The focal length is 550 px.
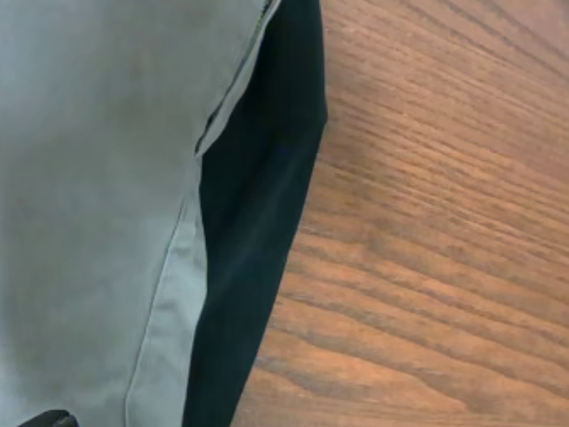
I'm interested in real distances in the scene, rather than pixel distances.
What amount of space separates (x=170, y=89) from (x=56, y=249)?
6.6 centimetres

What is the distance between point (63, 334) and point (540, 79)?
0.911 ft

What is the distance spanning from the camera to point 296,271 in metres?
0.245

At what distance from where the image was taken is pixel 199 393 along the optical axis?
215 mm

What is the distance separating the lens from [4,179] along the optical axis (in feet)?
0.620

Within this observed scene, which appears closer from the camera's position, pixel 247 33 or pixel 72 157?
pixel 72 157

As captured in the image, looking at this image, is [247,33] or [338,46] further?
[338,46]

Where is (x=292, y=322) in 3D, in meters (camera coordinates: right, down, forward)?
(0.004, 0.048, 0.241)

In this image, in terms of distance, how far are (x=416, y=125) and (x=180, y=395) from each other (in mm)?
170

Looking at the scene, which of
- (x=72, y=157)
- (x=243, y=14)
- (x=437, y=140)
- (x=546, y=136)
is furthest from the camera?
(x=546, y=136)

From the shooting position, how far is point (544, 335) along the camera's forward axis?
0.284m

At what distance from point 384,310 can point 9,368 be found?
154 millimetres

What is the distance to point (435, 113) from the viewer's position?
28.1 cm

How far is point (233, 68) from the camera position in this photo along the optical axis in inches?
8.40

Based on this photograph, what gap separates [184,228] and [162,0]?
84 mm

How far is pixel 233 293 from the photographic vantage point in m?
0.224

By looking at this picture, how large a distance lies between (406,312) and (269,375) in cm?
7.3

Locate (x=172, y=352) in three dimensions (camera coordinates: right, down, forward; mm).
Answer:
(-38, 48, 194)

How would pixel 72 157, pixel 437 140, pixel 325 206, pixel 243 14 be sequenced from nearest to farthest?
pixel 72 157 → pixel 243 14 → pixel 325 206 → pixel 437 140

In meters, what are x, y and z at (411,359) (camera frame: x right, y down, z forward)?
(0.061, 0.070, 0.257)

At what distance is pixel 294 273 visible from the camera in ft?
0.802

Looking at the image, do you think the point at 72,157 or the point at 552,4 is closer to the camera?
the point at 72,157

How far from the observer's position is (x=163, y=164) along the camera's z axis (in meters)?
0.194
